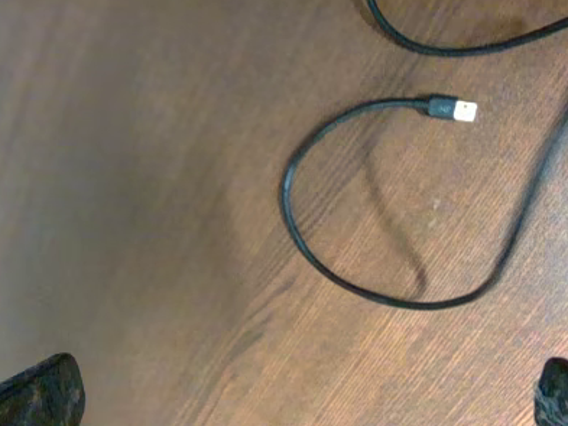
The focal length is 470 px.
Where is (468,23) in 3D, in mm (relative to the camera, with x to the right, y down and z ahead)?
(124, -126, 306)

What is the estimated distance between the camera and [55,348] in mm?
463

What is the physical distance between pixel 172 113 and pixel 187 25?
2.86 inches

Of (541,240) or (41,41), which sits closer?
(541,240)

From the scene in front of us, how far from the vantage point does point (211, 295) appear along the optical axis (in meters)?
0.392

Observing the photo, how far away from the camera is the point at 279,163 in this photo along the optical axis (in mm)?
364

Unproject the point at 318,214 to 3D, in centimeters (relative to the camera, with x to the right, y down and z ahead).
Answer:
(2.7, 0.1, 35.3)

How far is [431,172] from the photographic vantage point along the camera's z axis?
1.048ft

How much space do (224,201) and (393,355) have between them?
0.581ft

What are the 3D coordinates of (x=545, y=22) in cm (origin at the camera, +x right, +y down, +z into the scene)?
(16.6, -12.1, 28.8)

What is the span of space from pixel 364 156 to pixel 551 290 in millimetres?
153

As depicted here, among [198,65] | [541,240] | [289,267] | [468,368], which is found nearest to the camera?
[541,240]

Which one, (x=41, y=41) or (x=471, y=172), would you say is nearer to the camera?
(x=471, y=172)

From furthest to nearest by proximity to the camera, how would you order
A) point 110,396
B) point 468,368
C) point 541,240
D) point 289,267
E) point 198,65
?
point 110,396, point 198,65, point 289,267, point 468,368, point 541,240

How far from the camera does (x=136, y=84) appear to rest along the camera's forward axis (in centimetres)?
41.4

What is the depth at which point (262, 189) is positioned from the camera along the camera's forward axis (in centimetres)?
37.0

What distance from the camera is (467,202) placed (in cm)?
31.1

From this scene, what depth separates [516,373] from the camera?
30.3 centimetres

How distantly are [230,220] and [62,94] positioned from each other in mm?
210

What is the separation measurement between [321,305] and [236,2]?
0.246 meters

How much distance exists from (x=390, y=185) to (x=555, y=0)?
15.5cm

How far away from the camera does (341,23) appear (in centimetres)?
34.1

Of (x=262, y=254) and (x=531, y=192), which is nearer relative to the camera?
(x=531, y=192)
